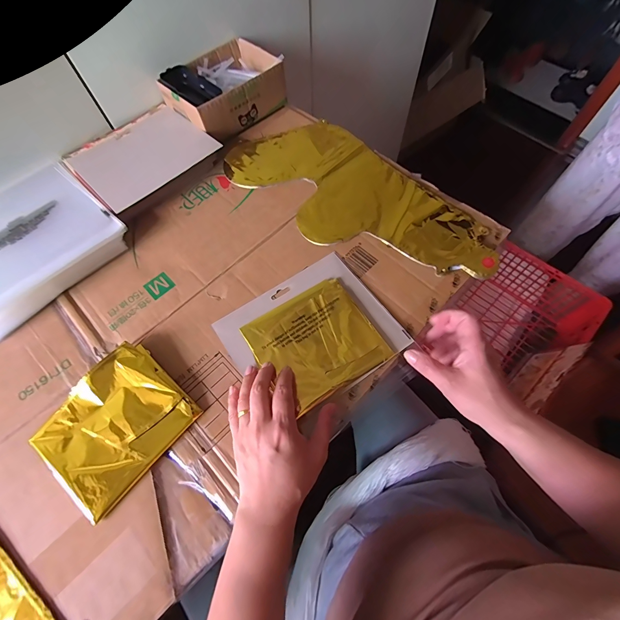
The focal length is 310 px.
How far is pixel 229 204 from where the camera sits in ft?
1.64

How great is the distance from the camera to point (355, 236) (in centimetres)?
46.2

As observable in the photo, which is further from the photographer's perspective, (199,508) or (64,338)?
(64,338)

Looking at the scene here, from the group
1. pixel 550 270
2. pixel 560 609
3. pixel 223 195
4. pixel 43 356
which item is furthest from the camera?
pixel 550 270

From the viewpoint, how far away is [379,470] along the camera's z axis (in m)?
0.48

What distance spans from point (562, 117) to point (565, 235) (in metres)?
1.82

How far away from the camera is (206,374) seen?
15.00 inches

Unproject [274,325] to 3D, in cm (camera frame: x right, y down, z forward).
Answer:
(-4.5, 2.0, 39.5)

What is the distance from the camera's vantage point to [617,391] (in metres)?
0.72

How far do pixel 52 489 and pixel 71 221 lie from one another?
0.35 m

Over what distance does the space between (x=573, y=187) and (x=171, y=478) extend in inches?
43.72

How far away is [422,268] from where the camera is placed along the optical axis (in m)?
0.44

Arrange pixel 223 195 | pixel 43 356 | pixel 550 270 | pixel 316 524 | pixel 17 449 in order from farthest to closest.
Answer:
pixel 550 270 → pixel 223 195 → pixel 316 524 → pixel 43 356 → pixel 17 449

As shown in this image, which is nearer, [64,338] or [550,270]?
[64,338]

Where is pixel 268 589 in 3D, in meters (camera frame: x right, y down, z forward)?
(-0.034, 0.226, 0.252)

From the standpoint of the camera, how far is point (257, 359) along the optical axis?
38.1 cm

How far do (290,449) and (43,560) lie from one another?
268 millimetres

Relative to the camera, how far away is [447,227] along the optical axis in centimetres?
45.8

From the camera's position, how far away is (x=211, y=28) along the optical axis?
1.923ft

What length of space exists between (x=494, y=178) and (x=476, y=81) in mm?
468

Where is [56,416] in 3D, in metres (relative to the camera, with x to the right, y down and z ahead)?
(-0.284, 0.120, 0.351)

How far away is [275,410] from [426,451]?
298mm

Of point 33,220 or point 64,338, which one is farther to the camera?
point 33,220
